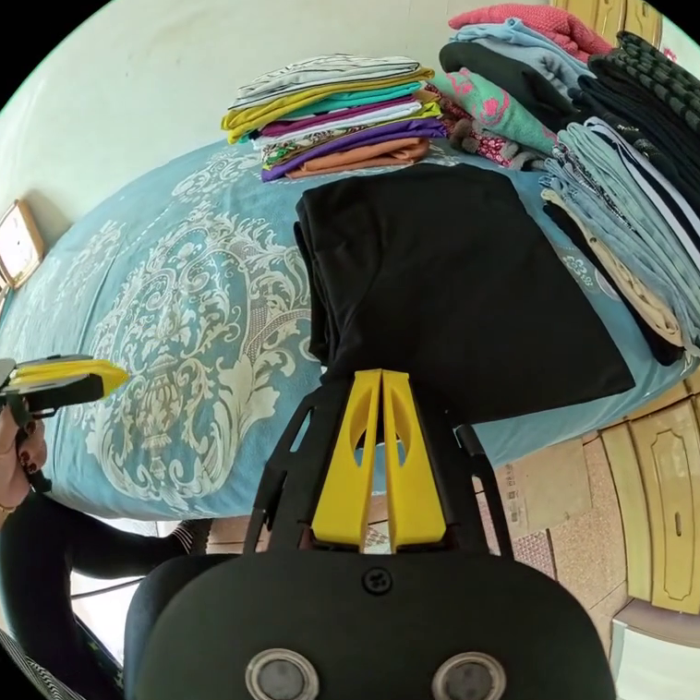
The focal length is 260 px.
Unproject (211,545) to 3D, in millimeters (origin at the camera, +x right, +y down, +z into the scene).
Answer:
(-462, 594, 609)

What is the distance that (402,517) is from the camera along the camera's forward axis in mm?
57

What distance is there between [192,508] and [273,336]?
19.2cm

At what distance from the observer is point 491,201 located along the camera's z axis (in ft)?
0.935

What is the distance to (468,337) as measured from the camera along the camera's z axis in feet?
0.652

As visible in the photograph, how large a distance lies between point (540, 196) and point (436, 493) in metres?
0.550

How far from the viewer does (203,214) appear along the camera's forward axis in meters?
0.396

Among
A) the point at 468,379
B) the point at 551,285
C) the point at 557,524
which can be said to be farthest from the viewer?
the point at 557,524

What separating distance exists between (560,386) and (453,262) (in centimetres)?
15.4

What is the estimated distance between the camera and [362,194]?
284mm

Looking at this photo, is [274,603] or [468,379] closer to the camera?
[274,603]

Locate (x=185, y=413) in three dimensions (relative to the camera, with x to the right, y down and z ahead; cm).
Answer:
(-15.8, 5.5, 21.5)

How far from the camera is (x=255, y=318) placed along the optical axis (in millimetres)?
262

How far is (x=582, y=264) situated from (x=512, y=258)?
15.4 cm

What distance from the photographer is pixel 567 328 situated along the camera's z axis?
0.643 ft

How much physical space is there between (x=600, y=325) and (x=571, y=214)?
0.217 meters

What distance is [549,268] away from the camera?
23.4 centimetres

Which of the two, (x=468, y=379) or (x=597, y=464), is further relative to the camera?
(x=597, y=464)

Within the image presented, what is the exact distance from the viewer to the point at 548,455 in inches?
23.72

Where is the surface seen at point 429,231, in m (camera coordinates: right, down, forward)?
(0.084, -0.132, 0.261)

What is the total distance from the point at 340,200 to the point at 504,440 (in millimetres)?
304

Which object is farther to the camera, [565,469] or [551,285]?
[565,469]

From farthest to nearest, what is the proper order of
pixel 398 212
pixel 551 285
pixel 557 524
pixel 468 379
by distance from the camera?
pixel 557 524 → pixel 398 212 → pixel 551 285 → pixel 468 379
